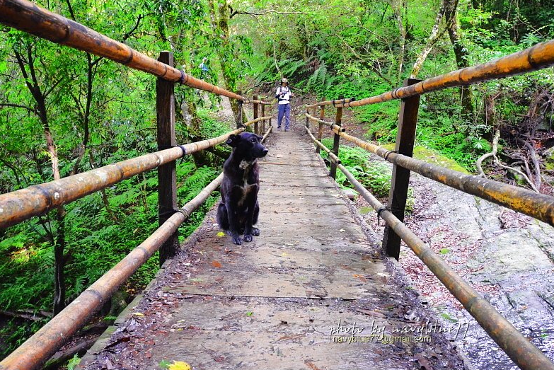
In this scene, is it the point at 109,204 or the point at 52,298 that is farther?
the point at 109,204

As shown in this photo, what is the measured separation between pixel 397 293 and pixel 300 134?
38.1 ft

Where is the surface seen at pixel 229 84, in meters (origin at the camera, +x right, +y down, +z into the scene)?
(-0.97, -2.05, 7.34)

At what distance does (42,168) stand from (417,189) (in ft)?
22.1

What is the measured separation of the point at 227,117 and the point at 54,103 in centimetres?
1062

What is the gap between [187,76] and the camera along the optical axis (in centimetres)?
250

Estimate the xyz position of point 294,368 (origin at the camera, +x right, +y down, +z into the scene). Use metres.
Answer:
(0.07, 0.74, 1.46)

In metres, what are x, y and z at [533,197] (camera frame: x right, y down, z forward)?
(0.78, 0.04, 1.11)

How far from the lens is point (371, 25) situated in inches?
579

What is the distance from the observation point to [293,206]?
13.7 ft

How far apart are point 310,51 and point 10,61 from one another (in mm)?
16215

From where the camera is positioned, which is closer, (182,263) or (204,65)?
(182,263)

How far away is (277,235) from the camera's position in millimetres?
3251

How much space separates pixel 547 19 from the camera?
433 inches

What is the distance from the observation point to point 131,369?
1430 millimetres

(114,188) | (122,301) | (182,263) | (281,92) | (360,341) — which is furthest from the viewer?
(281,92)

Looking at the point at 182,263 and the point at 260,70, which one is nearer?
the point at 182,263

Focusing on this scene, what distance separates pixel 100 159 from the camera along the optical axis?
5.73 metres

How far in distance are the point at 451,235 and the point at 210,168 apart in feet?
14.6

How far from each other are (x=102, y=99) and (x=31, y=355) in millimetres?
4478

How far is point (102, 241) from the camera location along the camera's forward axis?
5.06 metres

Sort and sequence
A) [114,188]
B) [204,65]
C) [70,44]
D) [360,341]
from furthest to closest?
[114,188] > [204,65] > [360,341] > [70,44]

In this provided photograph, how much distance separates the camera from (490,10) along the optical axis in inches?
458
